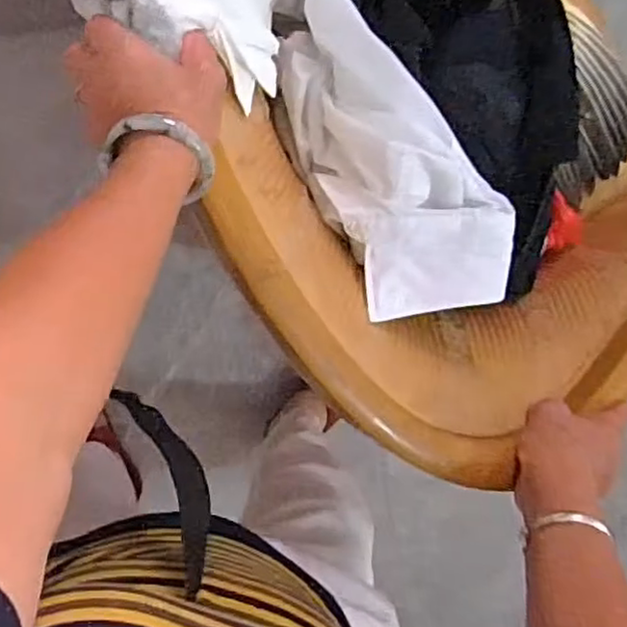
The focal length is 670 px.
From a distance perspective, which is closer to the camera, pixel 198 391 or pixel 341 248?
pixel 341 248

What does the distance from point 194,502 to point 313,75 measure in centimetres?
39.0

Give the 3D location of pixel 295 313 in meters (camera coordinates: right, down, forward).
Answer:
(-0.014, -0.001, 0.472)

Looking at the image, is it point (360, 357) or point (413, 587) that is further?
point (413, 587)

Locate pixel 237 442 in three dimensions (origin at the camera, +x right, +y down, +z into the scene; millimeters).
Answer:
(-145, 232, 1269)

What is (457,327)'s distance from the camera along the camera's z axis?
2.250 feet

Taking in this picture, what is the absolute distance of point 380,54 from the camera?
0.54m

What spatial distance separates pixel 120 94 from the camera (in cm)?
39.2

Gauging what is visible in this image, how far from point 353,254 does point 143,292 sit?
0.972ft

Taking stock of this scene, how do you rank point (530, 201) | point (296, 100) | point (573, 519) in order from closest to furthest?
1. point (573, 519)
2. point (296, 100)
3. point (530, 201)

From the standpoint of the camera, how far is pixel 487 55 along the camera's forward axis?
0.62 metres

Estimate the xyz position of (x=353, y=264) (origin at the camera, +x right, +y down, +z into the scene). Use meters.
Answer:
(0.034, -0.045, 0.594)

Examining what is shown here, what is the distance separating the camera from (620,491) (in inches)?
62.21

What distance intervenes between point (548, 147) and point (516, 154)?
31mm

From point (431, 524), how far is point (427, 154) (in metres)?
0.92

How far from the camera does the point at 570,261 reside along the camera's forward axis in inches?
31.80

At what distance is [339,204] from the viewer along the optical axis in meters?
0.57

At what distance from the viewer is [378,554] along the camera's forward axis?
1.38 metres

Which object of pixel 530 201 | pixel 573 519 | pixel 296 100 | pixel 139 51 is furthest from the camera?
pixel 530 201

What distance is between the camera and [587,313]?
727mm

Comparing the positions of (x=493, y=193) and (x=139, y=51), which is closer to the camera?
(x=139, y=51)

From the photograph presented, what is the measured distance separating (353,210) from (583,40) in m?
0.46

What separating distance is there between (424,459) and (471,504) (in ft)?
2.52
